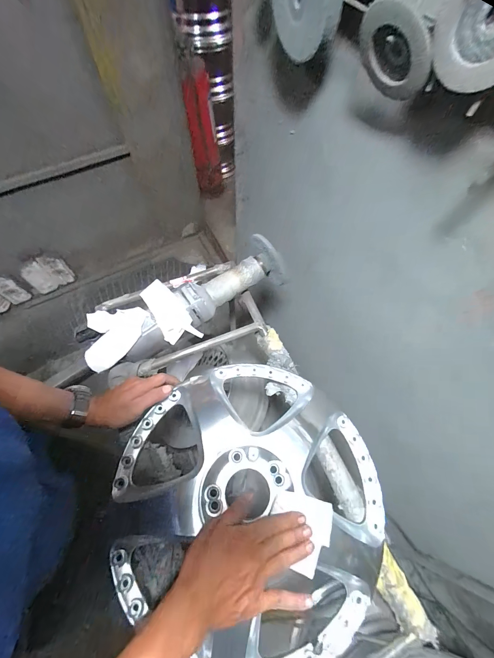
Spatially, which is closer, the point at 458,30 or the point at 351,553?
the point at 458,30

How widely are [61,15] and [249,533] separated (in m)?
1.327

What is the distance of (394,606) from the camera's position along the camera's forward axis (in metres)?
0.423

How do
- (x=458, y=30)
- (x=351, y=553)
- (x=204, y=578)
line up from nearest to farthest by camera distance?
(x=458, y=30) < (x=204, y=578) < (x=351, y=553)

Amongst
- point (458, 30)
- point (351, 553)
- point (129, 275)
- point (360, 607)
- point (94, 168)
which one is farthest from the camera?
point (129, 275)

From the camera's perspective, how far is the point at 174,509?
41.9 cm

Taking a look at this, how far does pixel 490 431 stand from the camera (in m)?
0.648

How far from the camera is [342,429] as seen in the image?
1.666 feet

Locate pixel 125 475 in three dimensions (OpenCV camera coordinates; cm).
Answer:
(-20.2, 24.1, 46.0)

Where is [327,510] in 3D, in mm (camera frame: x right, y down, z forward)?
(118, 268, 417)

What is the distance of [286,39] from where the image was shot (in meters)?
0.472

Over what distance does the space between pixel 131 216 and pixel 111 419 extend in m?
1.204

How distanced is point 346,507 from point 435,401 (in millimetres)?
413

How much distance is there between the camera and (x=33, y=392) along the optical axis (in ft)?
1.309

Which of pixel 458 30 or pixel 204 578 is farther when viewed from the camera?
pixel 204 578

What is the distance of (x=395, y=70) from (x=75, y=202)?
1372mm

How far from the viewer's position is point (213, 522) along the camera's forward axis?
36.8cm

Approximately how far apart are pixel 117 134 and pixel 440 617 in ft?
6.595

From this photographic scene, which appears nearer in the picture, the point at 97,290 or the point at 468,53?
the point at 468,53

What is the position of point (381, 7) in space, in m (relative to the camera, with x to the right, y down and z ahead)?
(0.140, -0.337, 0.283)

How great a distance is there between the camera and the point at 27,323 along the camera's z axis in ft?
4.280

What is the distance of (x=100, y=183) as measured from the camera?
1.234m

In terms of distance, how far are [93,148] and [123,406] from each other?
1147 millimetres
